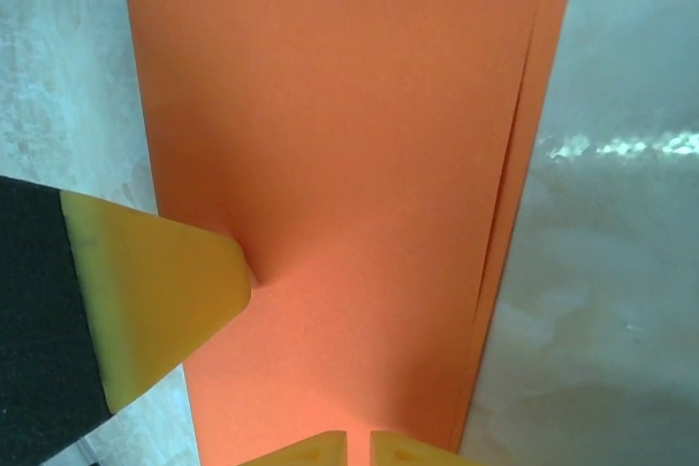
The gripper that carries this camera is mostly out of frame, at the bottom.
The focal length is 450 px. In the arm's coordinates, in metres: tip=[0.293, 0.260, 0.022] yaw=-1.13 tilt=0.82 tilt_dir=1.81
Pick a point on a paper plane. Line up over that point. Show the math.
Paper plane: at (335, 173)
Spot straight below the gripper: (402, 425)
Offset right in the image: about -0.018 m
Offset up in the image: about 0.055 m
Image right, in the arm's axes = (cos(yaw), sin(yaw)) = (cos(-1.13), sin(-1.13)) = (0.427, -0.904)
Image up, in the arm's axes = (-sin(yaw), cos(yaw)) = (0.904, 0.427)
Move = offset right * image right + offset up * image up = -0.018 * (0.427, -0.904) + 0.055 * (0.904, 0.427) = (0.042, 0.040) m
New position = tip + move = (0.293, 0.260) + (0.042, 0.040) = (0.335, 0.300) m
Length of the move = sqrt(0.042^2 + 0.040^2) = 0.058 m
Lined up before the move (within 0.02 m)? 0.058 >= 0.02, so no
